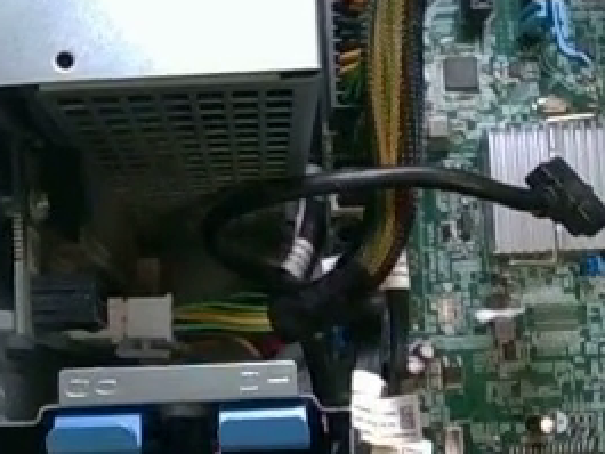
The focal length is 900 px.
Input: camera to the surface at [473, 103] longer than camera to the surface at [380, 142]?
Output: Yes
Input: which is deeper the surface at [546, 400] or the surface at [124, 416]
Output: The surface at [546, 400]
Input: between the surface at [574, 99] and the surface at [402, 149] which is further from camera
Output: The surface at [574, 99]
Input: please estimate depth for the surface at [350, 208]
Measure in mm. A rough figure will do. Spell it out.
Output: Three hundred seven millimetres
